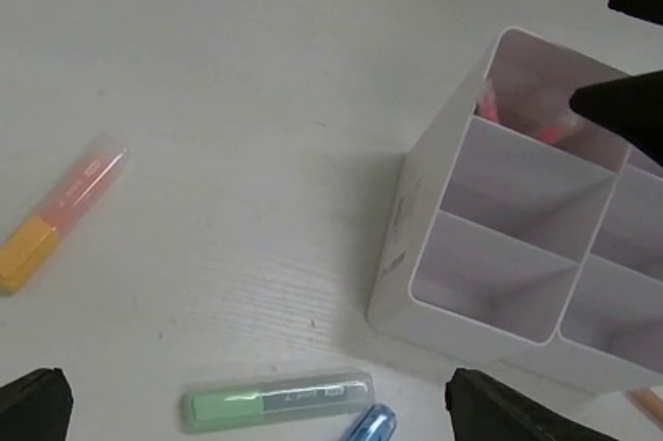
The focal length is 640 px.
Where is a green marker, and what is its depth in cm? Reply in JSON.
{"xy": [230, 406], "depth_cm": 37.3}
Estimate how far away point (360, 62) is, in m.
0.475
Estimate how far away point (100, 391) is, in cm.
37.3
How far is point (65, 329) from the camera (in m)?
0.378
